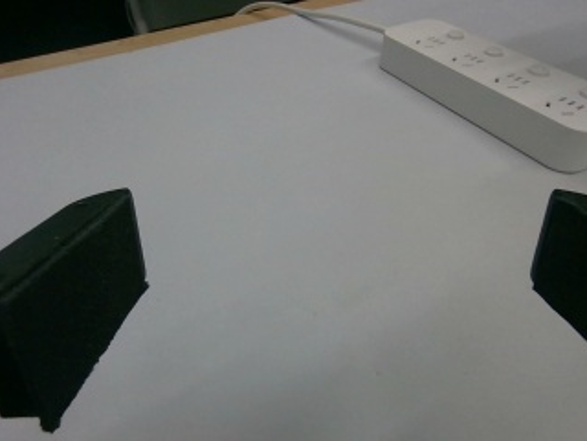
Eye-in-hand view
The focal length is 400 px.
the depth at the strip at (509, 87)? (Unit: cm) ~27.5 centimetres
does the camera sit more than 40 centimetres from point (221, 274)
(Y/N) N
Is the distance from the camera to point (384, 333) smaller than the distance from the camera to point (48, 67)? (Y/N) Y
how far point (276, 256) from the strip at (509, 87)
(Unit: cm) ~20.7 centimetres
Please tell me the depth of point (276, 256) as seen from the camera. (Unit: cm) ~21.6 centimetres
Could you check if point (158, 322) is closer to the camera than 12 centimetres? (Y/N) N
